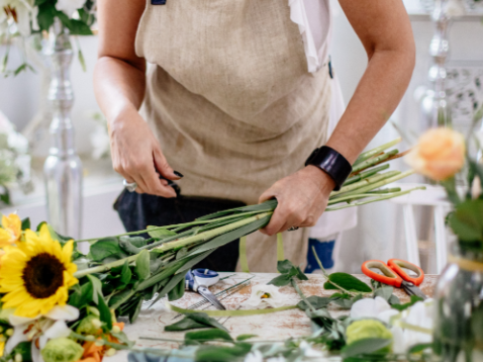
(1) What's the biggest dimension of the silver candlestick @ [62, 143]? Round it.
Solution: 48 cm
